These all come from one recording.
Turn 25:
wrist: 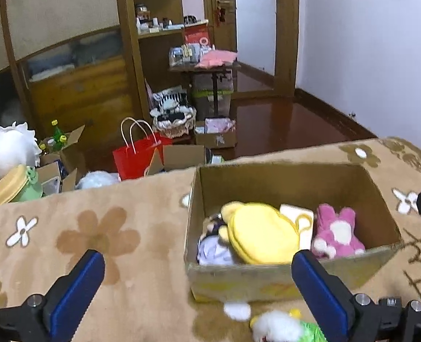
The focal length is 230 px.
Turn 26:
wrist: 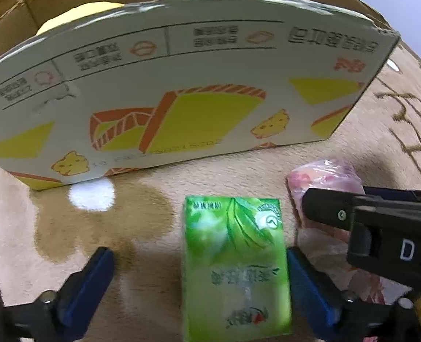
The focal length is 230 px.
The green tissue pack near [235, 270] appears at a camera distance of 10 centimeters.
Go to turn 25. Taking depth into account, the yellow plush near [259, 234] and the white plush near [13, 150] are 87 centimeters apart.
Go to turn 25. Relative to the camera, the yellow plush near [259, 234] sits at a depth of 23 centimeters.
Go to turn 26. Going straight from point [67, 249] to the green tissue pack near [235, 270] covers 11 centimeters.
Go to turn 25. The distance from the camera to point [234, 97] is 205 centimeters.
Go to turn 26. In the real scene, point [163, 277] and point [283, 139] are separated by 12 centimeters, point to point.
